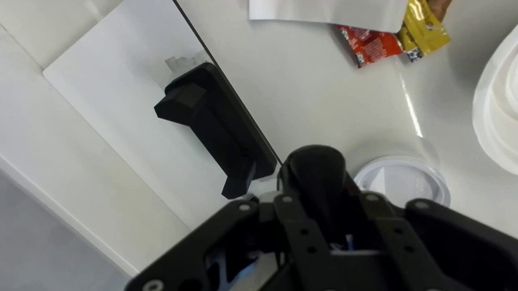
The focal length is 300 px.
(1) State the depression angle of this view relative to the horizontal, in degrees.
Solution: 51
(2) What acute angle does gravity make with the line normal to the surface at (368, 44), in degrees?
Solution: 9
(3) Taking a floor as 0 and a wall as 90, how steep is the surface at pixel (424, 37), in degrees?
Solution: 15
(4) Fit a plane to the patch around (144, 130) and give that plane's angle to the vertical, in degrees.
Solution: 90
